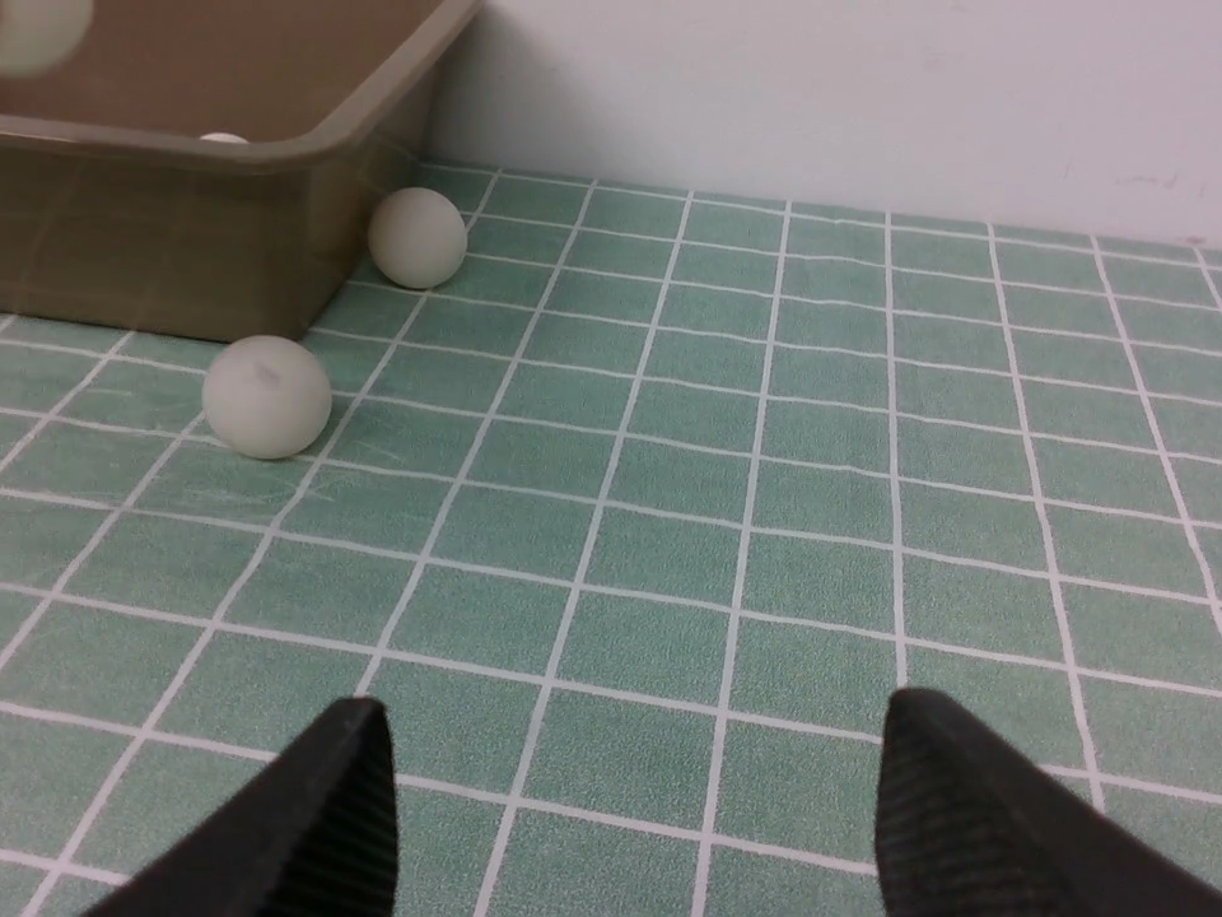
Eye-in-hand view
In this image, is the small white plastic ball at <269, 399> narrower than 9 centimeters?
Yes.
